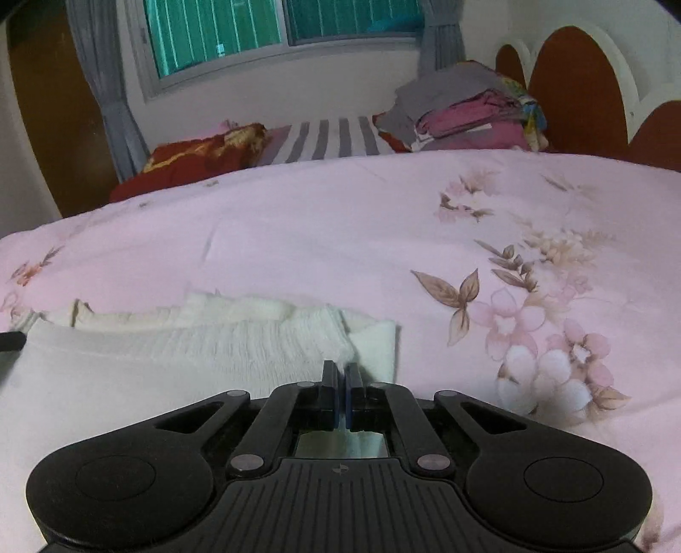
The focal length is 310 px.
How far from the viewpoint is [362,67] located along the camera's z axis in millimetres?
1321

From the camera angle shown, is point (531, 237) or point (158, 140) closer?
point (531, 237)

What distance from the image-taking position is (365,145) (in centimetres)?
112.4

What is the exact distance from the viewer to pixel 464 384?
147 mm

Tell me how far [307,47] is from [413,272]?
1.65 meters

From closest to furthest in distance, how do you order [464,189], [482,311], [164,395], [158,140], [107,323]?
[164,395] < [482,311] < [107,323] < [464,189] < [158,140]

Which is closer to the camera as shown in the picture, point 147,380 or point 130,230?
point 147,380

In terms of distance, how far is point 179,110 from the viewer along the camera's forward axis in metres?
1.41

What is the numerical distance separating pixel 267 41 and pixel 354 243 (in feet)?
5.53

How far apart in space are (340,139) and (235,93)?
725mm

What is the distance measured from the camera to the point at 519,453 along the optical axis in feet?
0.18

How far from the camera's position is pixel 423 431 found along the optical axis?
67 mm

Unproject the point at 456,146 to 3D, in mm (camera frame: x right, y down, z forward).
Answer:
(402, -493, 916)

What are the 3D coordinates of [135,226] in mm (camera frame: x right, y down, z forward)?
(-236, -82, 316)

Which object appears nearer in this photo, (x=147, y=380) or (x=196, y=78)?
(x=147, y=380)

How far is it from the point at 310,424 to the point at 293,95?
173.6 cm

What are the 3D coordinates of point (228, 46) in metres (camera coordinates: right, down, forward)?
(-0.574, -1.340, 1.238)

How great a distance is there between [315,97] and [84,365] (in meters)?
1.67

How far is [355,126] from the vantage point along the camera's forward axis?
1.33 meters

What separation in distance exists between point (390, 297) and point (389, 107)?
1634mm

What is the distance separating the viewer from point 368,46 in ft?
4.10

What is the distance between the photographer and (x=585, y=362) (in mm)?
139

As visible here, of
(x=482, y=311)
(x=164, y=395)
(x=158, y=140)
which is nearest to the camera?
(x=164, y=395)
